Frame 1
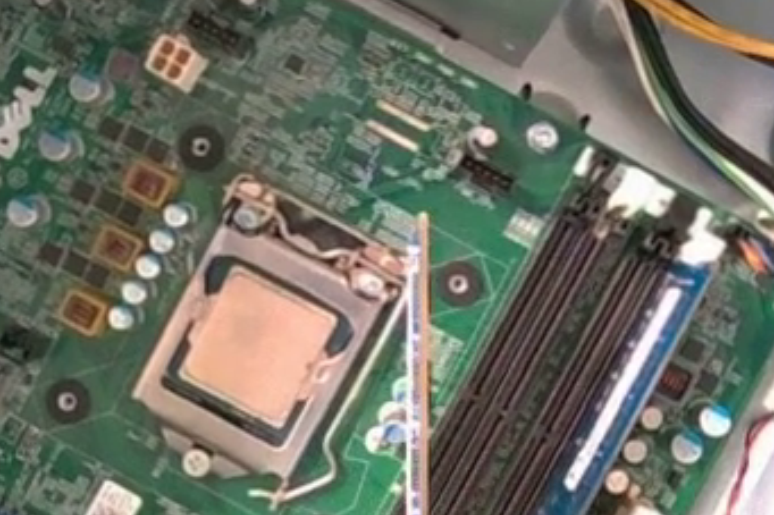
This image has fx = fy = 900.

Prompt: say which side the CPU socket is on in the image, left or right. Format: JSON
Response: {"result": "left"}

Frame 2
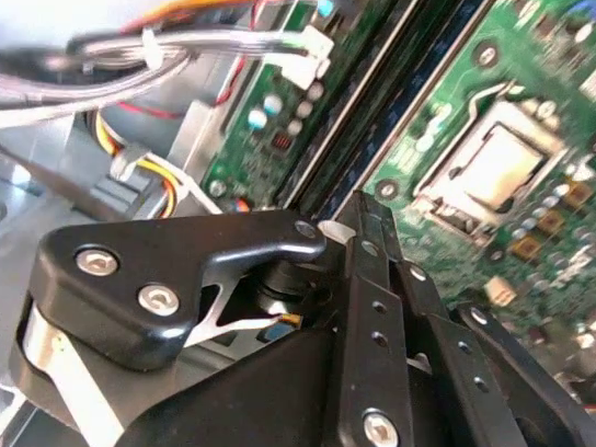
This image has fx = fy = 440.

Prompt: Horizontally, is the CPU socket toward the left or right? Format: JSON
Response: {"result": "right"}

